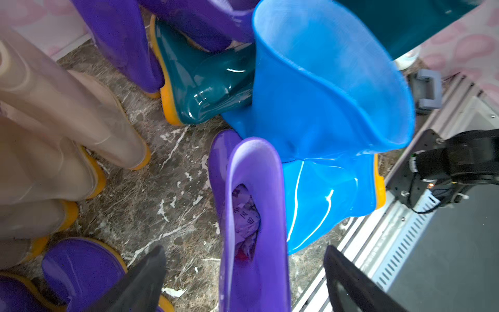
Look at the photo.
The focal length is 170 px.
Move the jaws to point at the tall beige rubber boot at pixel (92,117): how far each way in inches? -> 6.7 inches left, then 1.4 inches up
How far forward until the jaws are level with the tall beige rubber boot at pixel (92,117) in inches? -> around 5.2 inches
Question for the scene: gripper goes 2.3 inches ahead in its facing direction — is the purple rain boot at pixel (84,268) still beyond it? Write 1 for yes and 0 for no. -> 1
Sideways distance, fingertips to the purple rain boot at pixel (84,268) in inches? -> 10.0 inches left
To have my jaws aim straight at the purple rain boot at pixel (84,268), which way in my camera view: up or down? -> down
